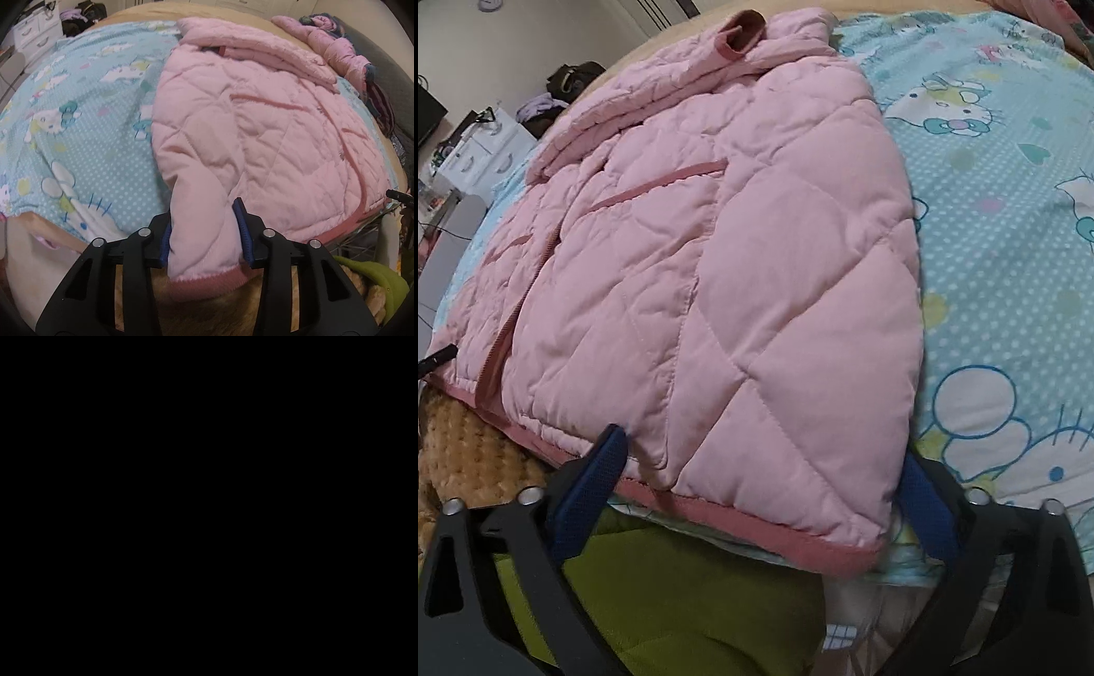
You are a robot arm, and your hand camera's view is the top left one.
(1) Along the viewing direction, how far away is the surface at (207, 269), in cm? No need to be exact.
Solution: 7 centimetres.
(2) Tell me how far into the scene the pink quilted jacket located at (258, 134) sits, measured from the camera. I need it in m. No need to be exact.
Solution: 0.16 metres.
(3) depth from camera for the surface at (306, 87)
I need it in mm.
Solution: 281 millimetres.
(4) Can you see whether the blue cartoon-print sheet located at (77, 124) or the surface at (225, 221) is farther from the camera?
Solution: The blue cartoon-print sheet located at (77, 124).
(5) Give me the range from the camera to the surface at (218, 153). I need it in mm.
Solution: 130 millimetres.
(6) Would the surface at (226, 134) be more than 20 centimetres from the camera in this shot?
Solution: No.
